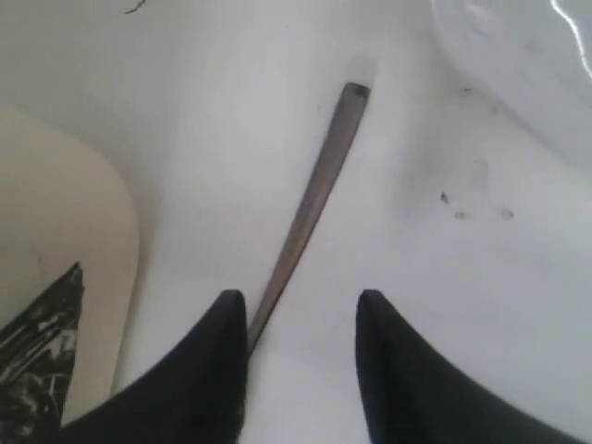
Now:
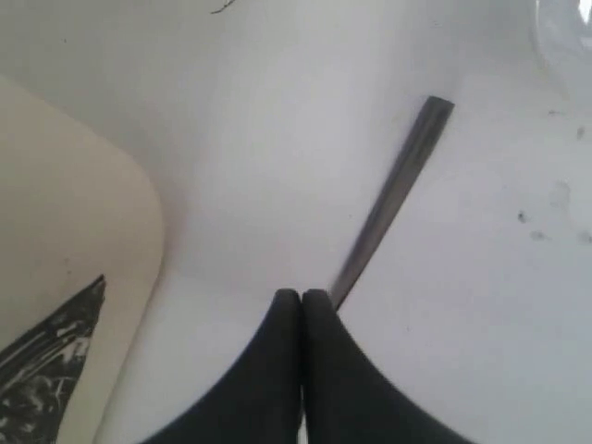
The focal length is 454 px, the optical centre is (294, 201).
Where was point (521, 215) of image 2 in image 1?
[443, 196]
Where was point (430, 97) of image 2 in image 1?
[347, 83]
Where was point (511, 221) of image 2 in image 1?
[433, 202]
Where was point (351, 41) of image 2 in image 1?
[269, 29]
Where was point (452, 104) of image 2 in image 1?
[368, 89]
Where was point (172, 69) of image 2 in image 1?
[93, 72]
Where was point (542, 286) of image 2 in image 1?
[466, 264]
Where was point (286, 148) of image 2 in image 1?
[213, 146]
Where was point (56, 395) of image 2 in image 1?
moved
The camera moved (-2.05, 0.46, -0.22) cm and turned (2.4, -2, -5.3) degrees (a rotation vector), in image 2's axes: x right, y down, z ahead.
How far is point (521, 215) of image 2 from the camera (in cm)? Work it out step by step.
In image 1: (443, 196)
Lens distortion: small
With the camera's turn undone = (443, 196) rotated by (-2.4, 2, 5.3) degrees = (460, 230)
Disparity in x = 460 - 521 = -61 px
Pixels from centre = 460 - 294 = 166 px
Depth = (focal length × move right - pixels from centre × move ahead) / disparity = (454 × (-2.05) - 166 × (-0.22)) / (-61) = (-930.7 - (-36.52)) / (-61) = -894.18 / (-61) = 14.7 cm
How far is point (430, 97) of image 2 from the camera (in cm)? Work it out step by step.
In image 1: (347, 83)
Lens distortion: small
With the camera's turn undone = (347, 83) rotated by (-2.4, 2, 5.3) degrees = (372, 109)
Disparity in x = 372 - 430 = -58 px
Pixels from centre = 372 - 294 = 78 px
Depth = (focal length × move right - pixels from centre × move ahead) / disparity = (454 × (-2.05) - 78 × (-0.22)) / (-58) = (-930.7 - (-17.16)) / (-58) = -913.54 / (-58) = 15.8 cm
